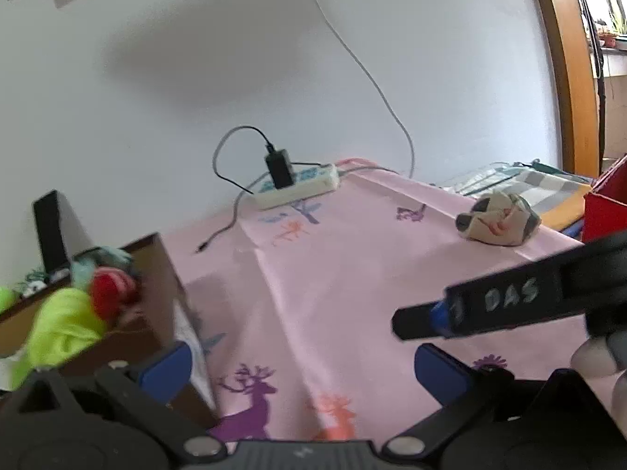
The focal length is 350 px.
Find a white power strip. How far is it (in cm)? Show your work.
Location: (314, 181)
Edges: (254, 199), (338, 174)
Apparent size = sqrt((338 - 254)^2 + (199 - 174)^2) = 88 px
Actual size: about 16.9 cm
Depth = focal length * actual size / apparent size = 350 * 16.9 / 88 = 67.2 cm
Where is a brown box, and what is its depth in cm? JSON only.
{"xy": [123, 345], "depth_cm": 18.9}
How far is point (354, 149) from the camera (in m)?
0.789
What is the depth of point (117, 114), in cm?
58.2
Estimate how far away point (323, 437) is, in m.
0.212
